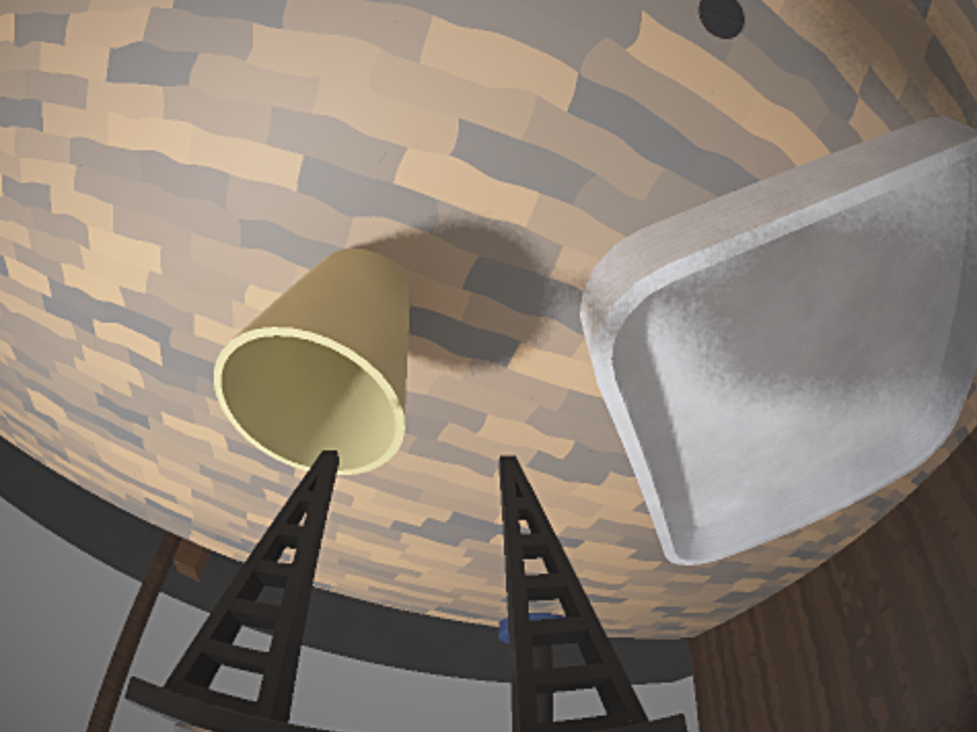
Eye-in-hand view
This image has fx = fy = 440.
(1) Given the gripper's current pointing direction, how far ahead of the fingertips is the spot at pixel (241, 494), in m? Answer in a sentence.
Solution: Along where the gripper points, the separation between its tips and the spot at pixel (241, 494) is 0.123 meters.
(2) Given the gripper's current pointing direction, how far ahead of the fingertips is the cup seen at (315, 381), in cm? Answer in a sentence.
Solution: To be level with the cup seen at (315, 381), the gripper must still advance 6.8 centimeters.
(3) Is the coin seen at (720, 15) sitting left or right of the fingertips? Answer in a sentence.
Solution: To center on the coin seen at (720, 15), the arm must translate right.
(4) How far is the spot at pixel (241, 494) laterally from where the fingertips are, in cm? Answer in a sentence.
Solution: Measured left/right from the fingertips, the spot at pixel (241, 494) sits 17.3 centimeters to the left.
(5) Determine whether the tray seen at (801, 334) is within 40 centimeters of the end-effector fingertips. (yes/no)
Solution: Yes.
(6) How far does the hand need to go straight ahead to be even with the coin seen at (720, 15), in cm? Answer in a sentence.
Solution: The approach depth from the fingertips to the coin seen at (720, 15) is about 8.6 centimeters.
